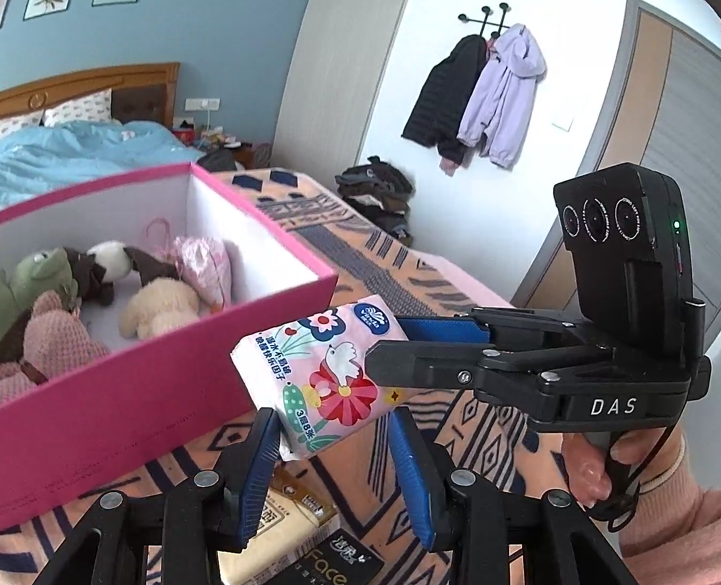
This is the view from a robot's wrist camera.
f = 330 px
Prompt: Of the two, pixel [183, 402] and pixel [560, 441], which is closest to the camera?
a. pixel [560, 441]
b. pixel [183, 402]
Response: b. pixel [183, 402]

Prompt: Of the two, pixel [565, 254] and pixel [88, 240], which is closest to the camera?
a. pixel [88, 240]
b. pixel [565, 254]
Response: a. pixel [88, 240]

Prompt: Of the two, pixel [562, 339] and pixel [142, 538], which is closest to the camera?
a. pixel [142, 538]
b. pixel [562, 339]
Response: a. pixel [142, 538]

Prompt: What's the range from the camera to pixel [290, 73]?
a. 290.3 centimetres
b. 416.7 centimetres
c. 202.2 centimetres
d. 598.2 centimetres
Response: c. 202.2 centimetres

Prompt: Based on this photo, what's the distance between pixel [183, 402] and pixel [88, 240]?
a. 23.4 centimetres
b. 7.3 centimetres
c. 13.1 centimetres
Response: a. 23.4 centimetres

